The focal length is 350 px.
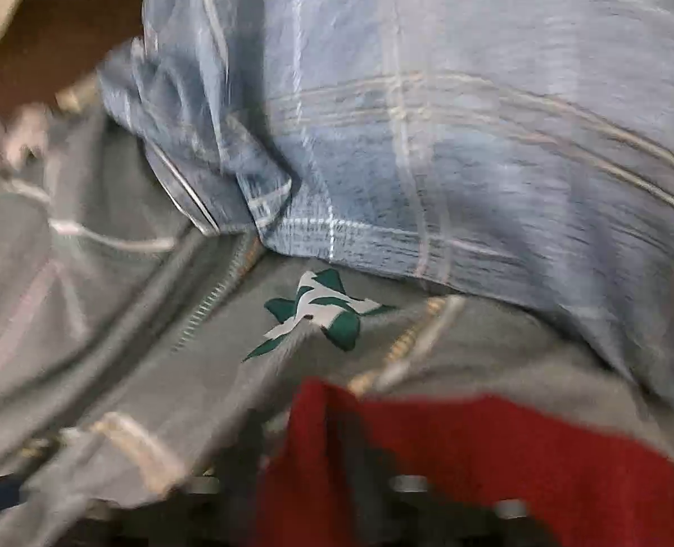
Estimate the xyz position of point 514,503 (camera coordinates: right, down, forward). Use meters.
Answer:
(0.048, 0.056, 0.067)

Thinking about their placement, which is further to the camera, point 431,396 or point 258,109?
point 258,109

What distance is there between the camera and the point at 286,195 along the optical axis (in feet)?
0.782

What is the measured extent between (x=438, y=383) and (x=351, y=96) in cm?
14.7

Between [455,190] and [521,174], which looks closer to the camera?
[521,174]

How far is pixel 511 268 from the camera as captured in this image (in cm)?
15.7

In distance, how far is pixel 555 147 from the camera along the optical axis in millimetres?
114

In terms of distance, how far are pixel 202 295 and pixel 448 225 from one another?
6.34 inches

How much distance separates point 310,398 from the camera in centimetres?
13.4

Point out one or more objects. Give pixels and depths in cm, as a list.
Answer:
- red cloth (488, 477): 9.9 cm

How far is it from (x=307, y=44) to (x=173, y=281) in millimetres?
172

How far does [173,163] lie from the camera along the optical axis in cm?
22.4

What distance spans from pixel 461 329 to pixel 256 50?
21.0 centimetres

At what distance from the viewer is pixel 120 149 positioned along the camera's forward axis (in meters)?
0.222

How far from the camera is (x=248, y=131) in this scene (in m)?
0.212

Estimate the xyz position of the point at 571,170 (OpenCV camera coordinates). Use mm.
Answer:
(95, -45, 113)

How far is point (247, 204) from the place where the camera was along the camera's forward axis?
0.795ft

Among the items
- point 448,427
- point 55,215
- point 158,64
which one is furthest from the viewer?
point 158,64
